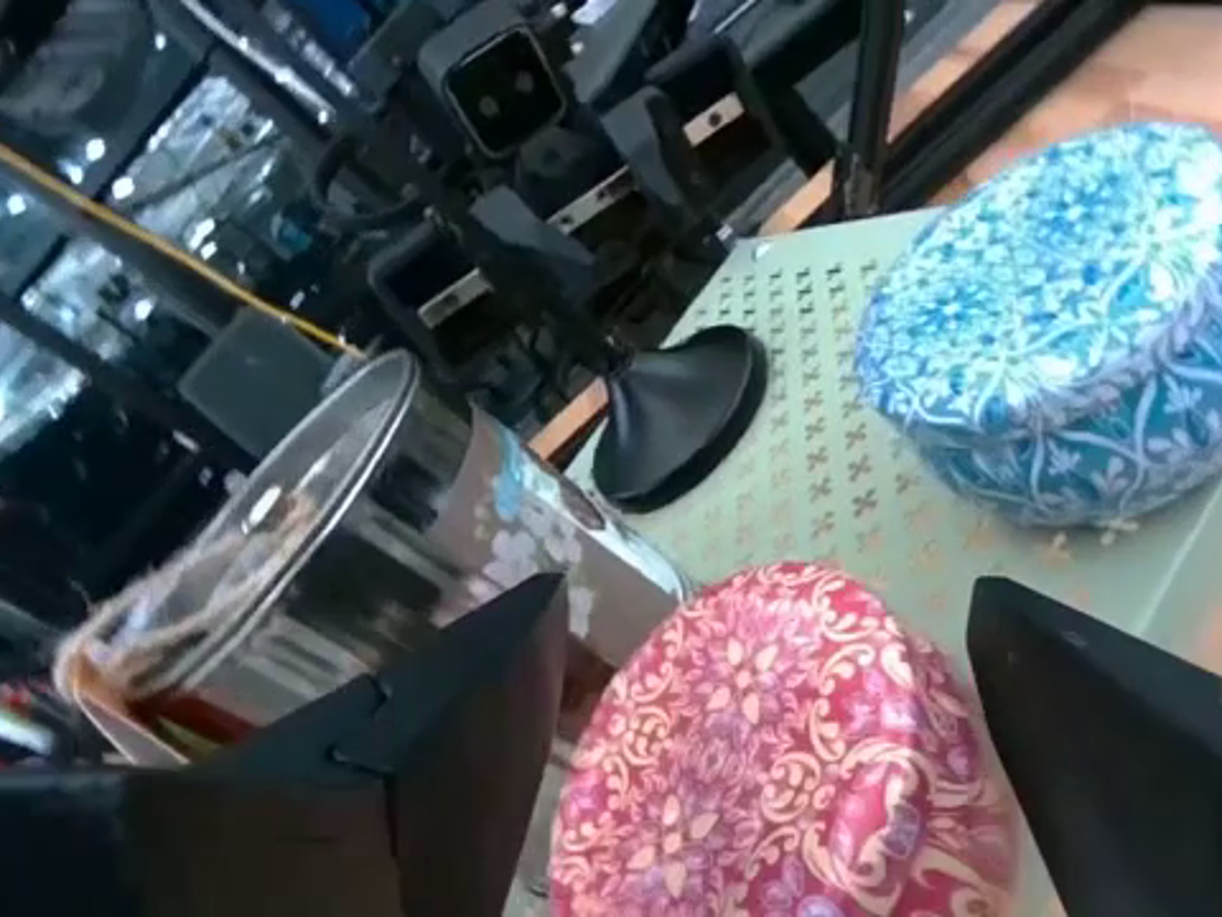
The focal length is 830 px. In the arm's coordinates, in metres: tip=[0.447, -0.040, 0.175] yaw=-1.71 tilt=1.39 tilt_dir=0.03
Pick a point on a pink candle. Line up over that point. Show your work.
Pink candle: at (759, 727)
Going straight down, the gripper lands at: (784, 627)
Error right in the picture ≈ -0.006 m
Error up in the picture ≈ -0.012 m
Picture right, in the arm's axes = (cos(yaw), sin(yaw)) = (cos(-1.71), sin(-1.71)) = (-0.139, -0.990)
Picture up, in the arm's axes = (-sin(yaw), cos(yaw)) = (0.990, -0.139)
Move = error right · picture right + error up · picture up = -0.006 · (-0.139, -0.990) + (-0.012) · (0.990, -0.139) = (-0.011, 0.008) m
Target = tip + move = (0.447, -0.040) + (-0.011, 0.008) = (0.436, -0.032) m
Distance to move = √((-0.011)² + 0.008²) = 0.014 m
Lined up already (within 0.02 m)? 0.014 < 0.02, so yes
